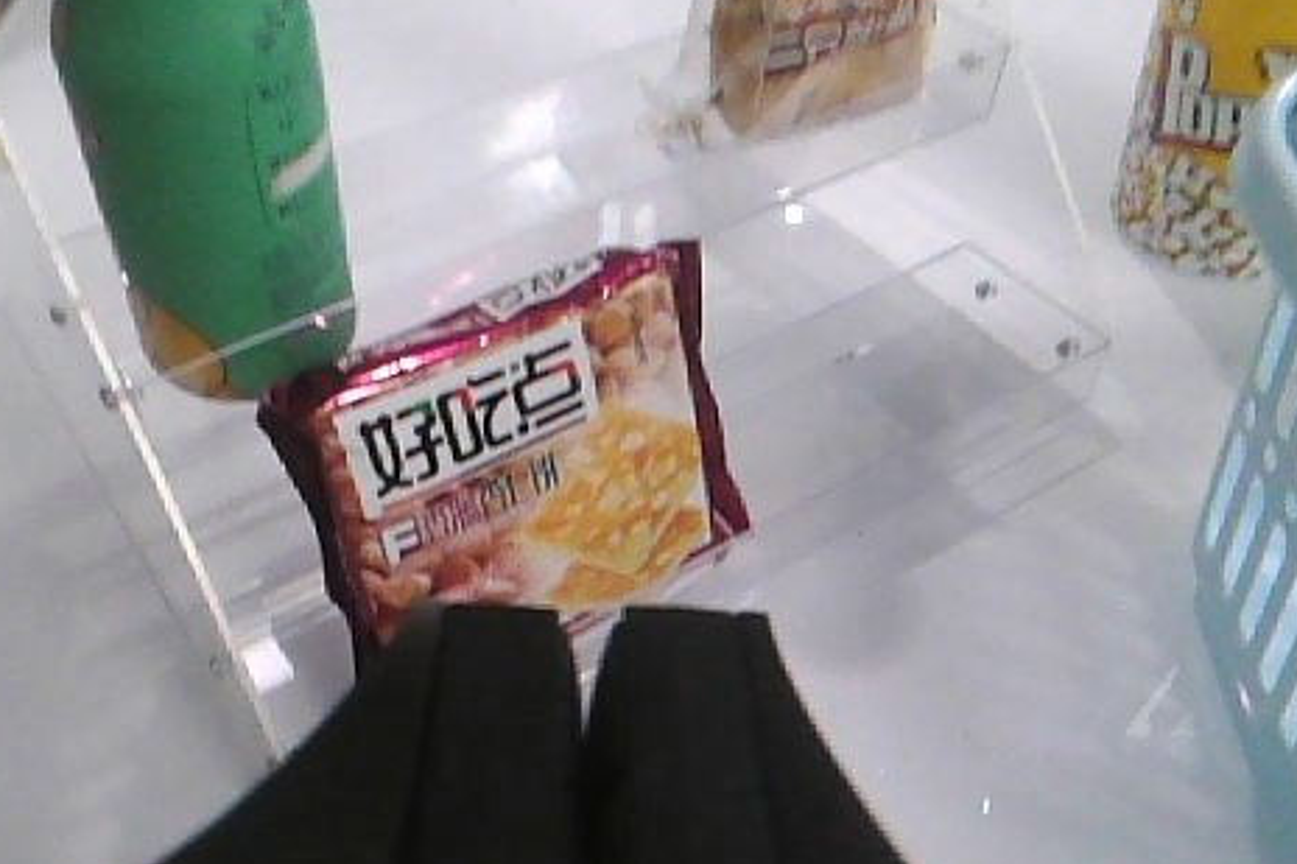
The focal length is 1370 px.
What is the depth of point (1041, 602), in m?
0.483
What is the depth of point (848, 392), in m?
0.559
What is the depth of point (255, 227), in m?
0.369
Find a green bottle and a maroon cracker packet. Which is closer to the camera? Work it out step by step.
Green bottle: pixel (183, 37), depth ≈ 33.1 cm
Maroon cracker packet: pixel (512, 454), depth ≈ 40.5 cm
Comparison: 33.1 < 40.5
Answer: green bottle
